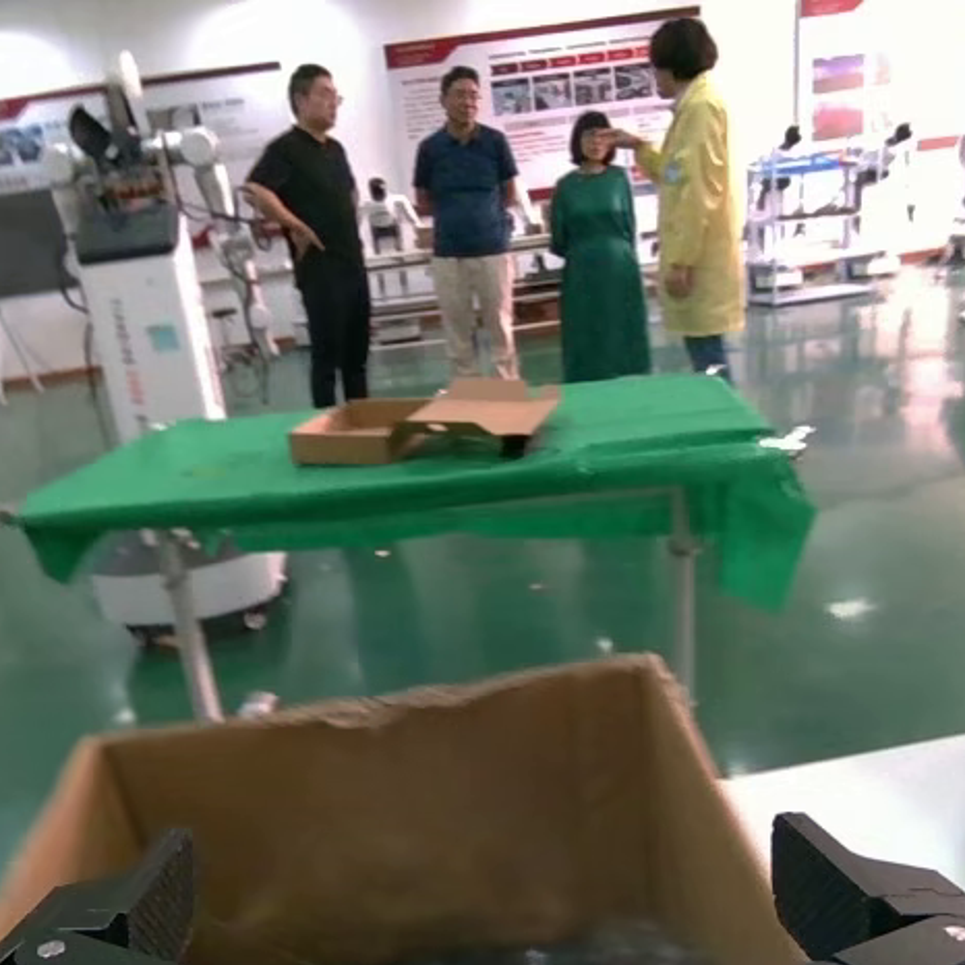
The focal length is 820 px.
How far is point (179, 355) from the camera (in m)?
2.202
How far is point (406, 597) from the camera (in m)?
2.332
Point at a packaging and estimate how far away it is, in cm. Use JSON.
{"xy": [394, 433], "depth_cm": 120.3}
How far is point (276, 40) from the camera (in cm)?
520.6
